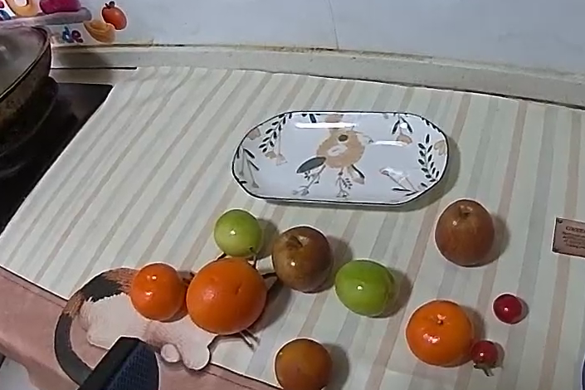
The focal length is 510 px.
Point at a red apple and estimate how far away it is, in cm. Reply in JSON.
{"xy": [463, 232], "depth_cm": 51.3}
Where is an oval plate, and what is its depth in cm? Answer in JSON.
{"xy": [311, 158], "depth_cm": 67.4}
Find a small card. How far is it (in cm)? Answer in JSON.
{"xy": [578, 240], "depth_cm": 54.9}
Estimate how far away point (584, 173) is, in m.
0.61
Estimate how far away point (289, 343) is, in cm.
46.2
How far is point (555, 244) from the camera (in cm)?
55.0
